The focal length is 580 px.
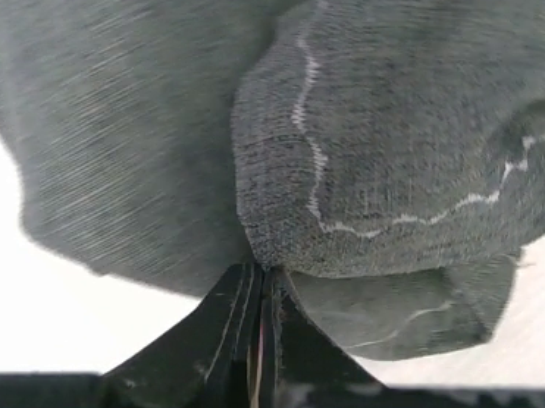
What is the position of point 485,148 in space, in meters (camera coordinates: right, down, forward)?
(0.052, -0.013, 0.139)

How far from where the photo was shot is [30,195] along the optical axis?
152mm

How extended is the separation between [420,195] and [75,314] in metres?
0.14

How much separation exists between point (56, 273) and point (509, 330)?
168 mm

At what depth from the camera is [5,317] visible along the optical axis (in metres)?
0.21

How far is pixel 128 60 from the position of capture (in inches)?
5.73

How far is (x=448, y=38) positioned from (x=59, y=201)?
0.351ft

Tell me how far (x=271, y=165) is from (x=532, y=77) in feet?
0.23

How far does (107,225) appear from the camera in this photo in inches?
5.90

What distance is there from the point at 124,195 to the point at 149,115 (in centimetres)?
2.2

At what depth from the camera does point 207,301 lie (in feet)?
0.36

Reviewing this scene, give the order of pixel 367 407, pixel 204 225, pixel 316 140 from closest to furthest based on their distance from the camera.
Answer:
pixel 367 407 → pixel 316 140 → pixel 204 225

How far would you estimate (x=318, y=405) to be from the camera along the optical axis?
0.03 meters

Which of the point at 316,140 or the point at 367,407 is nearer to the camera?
the point at 367,407

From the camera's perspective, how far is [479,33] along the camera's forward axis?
14.1 centimetres

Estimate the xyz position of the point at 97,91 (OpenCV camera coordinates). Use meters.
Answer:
(-0.045, -0.028, 0.145)

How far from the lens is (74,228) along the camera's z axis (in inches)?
5.90

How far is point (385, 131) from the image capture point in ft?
0.45

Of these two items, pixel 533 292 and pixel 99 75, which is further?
pixel 533 292

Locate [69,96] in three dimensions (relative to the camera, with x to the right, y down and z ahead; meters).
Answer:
(-0.052, -0.027, 0.146)

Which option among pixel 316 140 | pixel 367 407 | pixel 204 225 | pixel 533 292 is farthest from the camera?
pixel 533 292

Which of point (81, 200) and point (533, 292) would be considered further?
point (533, 292)
